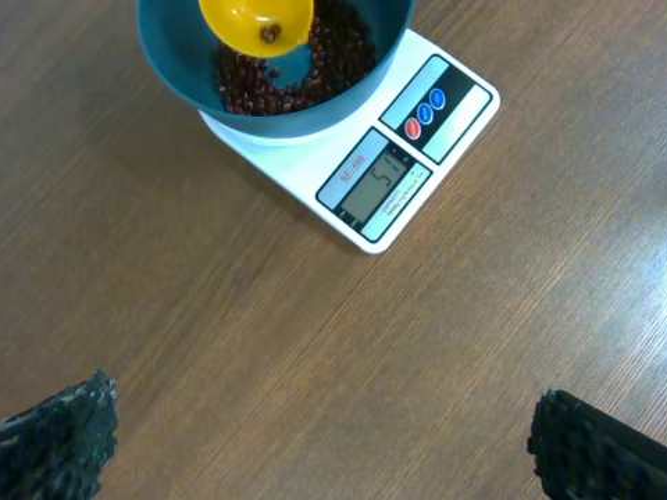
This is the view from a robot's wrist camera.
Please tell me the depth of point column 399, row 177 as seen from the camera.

Depth: 0.321 meters.

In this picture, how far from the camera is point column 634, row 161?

Point column 634, row 161 sits about 0.321 meters away.

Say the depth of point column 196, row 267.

Somewhere near 0.342 meters.

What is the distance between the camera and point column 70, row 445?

It's 0.078 meters away.

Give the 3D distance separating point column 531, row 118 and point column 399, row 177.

Straight line: 0.112 meters.

